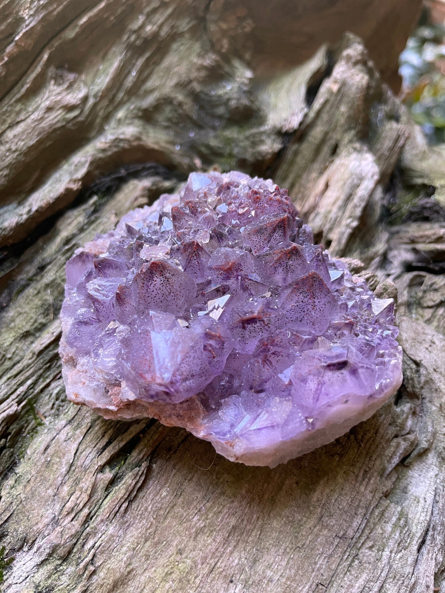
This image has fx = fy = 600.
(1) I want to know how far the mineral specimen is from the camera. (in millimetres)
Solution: 151
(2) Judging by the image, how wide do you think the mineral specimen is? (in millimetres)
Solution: 90
